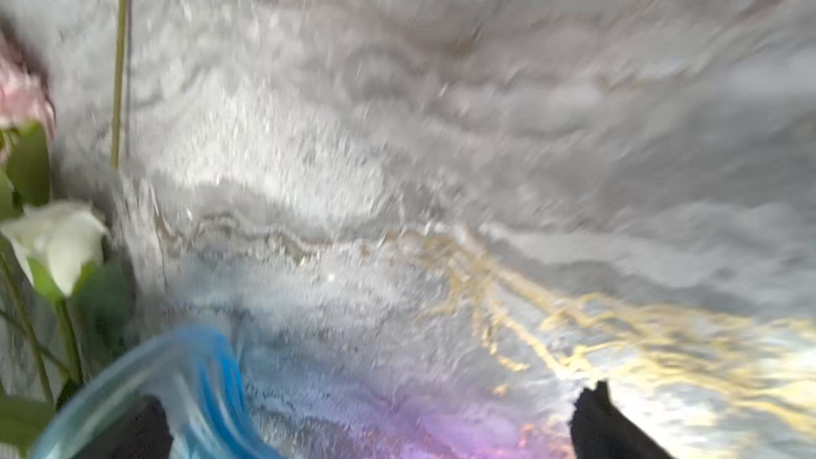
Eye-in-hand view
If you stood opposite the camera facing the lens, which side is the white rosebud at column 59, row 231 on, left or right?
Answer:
right
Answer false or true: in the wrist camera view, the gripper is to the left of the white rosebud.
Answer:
false
